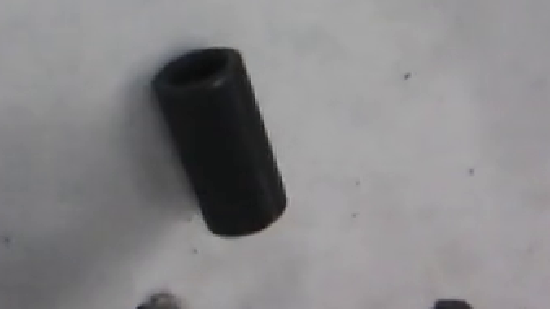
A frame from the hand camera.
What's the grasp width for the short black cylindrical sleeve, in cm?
1.7 cm.
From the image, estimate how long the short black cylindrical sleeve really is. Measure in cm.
3.7 cm.
